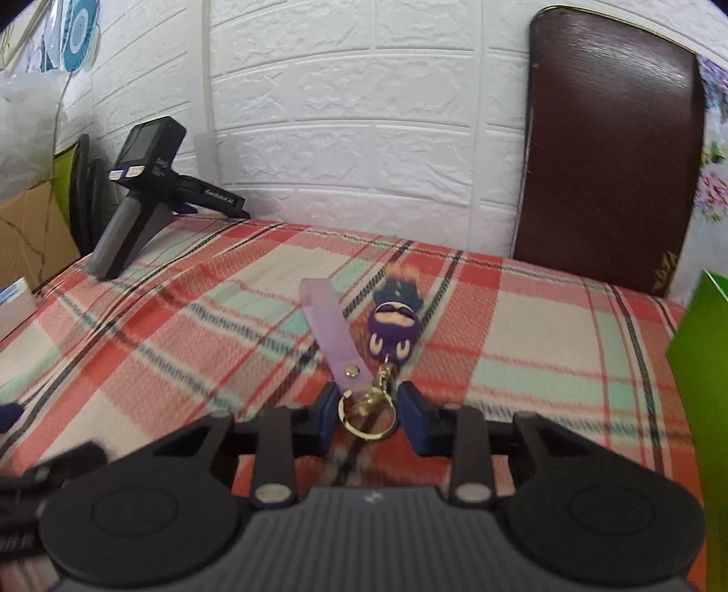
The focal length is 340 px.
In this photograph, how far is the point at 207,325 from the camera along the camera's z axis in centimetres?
20.1

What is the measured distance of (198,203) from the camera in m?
0.323

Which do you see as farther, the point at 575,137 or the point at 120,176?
the point at 120,176

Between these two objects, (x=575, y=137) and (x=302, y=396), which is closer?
(x=302, y=396)

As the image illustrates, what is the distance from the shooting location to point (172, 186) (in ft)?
0.947

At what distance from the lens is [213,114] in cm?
33.5

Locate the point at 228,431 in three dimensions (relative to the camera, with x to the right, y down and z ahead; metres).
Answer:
(-0.038, 0.031, 0.080)

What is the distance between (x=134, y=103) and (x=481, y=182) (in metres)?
0.533

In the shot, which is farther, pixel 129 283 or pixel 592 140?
pixel 129 283

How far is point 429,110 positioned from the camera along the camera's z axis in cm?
26.4

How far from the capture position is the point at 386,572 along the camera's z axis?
0.125 feet

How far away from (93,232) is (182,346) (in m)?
0.480

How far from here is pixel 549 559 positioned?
0.118 ft

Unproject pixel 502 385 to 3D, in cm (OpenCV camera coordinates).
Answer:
(6.6, 3.6, 16.3)

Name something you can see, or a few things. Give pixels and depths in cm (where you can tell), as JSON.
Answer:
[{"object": "keychain", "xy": [364, 391], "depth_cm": 13.9}, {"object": "green box", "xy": [700, 364]}]

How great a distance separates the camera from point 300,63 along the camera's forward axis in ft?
0.892

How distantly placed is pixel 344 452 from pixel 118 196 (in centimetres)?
66.1

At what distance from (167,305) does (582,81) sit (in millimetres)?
371
